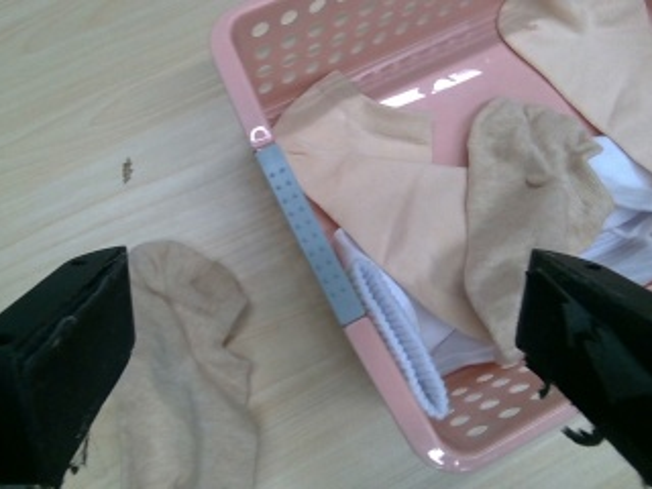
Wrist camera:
pixel (x=198, y=467) camera depth = 23.1 cm
the tan sock at (x=186, y=375) camera depth = 23.9 cm
pixel (x=98, y=129) camera depth = 26.3 cm
pixel (x=471, y=324) camera depth = 23.1 cm
pixel (x=632, y=168) camera depth = 27.6 cm
pixel (x=33, y=459) camera depth = 5.8 cm
